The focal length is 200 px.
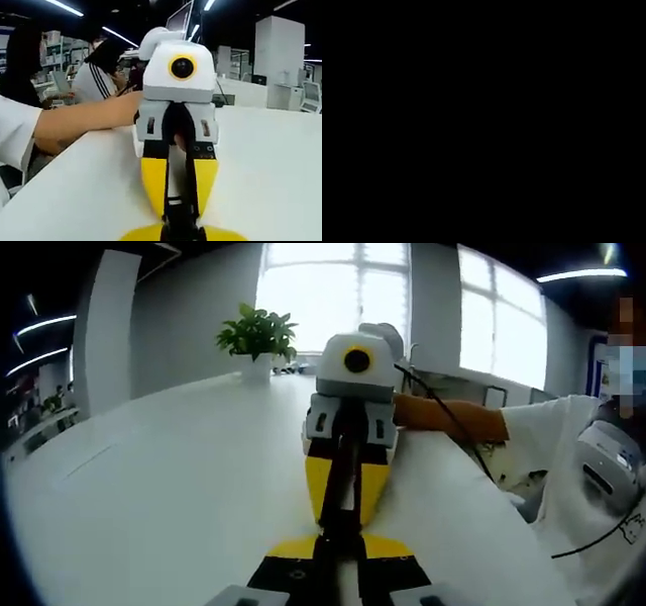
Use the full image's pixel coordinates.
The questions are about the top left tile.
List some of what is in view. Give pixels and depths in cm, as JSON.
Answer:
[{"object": "black plastic buckle", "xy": [180, 220], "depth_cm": 13.5}]

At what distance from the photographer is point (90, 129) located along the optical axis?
36.5 cm

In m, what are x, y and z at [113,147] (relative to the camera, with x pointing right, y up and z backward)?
(-0.074, -0.040, -0.294)

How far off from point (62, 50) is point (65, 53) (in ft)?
0.421

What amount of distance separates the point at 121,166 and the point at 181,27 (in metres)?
0.760

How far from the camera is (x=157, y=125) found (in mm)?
200

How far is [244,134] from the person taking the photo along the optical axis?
0.353 meters

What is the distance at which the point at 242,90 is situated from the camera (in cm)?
196.0

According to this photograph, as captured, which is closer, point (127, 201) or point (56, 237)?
point (56, 237)

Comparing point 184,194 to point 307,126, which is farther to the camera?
point 307,126

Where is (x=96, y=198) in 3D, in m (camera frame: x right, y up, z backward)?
(-0.063, -0.071, -0.167)

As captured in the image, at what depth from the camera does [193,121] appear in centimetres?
20.3

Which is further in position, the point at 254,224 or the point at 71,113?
the point at 71,113

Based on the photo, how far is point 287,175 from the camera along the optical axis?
0.202 m

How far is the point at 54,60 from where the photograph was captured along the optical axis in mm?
4611

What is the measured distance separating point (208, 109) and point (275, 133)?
0.241 meters

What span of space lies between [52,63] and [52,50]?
362mm

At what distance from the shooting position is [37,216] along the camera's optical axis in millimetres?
131
